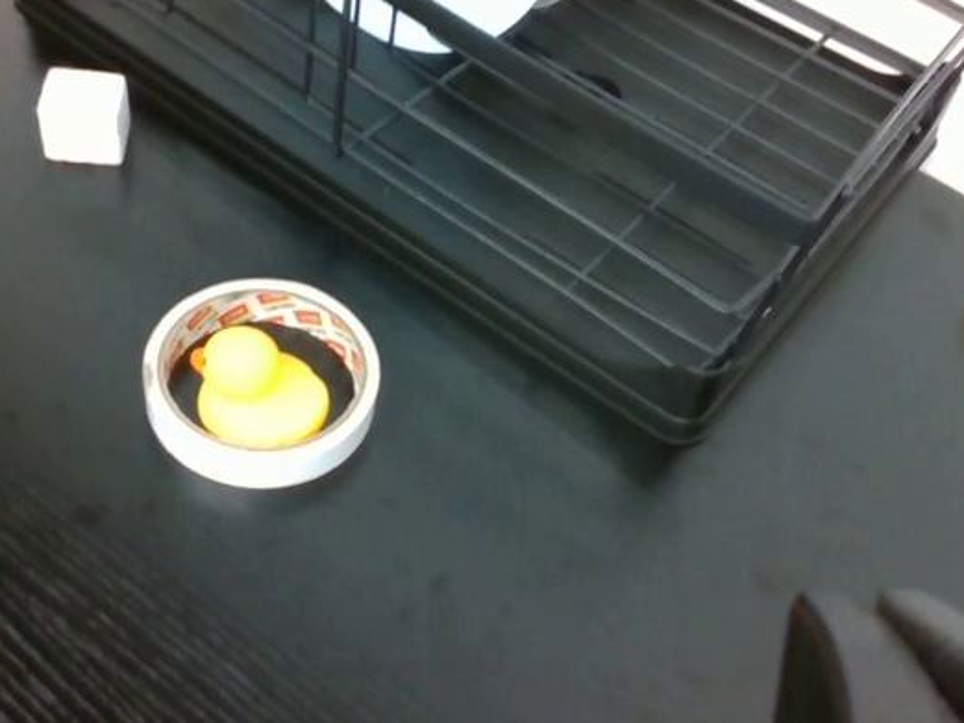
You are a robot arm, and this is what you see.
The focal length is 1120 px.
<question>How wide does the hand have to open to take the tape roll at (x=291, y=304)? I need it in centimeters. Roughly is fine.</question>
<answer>9 centimeters</answer>
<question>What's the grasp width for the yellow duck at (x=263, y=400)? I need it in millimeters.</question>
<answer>51 millimeters</answer>
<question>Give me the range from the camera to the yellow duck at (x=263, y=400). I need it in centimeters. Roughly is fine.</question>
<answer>43 centimeters</answer>
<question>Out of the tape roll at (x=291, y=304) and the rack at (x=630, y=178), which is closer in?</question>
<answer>The tape roll</answer>
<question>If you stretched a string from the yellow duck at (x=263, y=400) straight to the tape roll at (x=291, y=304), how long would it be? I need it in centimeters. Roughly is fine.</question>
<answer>7 centimeters</answer>
